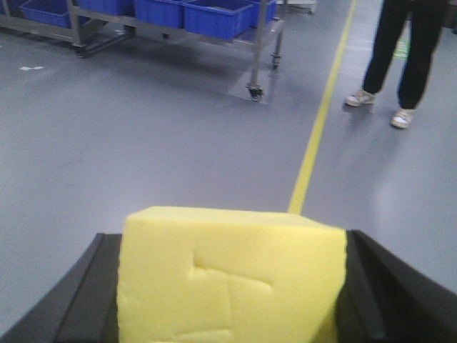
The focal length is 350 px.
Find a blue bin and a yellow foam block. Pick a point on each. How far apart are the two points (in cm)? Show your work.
Blue bin: at (223, 19), depth ≈ 215.2 cm
Yellow foam block: at (208, 275), depth ≈ 8.4 cm
Gap in the image plane ≈ 87.7 cm
Depth gap = 215.2 - 8.4 = 206.8 cm
Straight-line distance = sqrt(gap in the image plane^2 + depth gap^2) = sqrt(87.7^2 + 206.8^2) = 224.6 cm
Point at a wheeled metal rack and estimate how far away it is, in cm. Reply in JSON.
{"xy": [251, 41], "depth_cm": 230.6}
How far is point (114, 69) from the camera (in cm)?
263.7
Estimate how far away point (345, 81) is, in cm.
287.1
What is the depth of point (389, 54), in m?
2.301
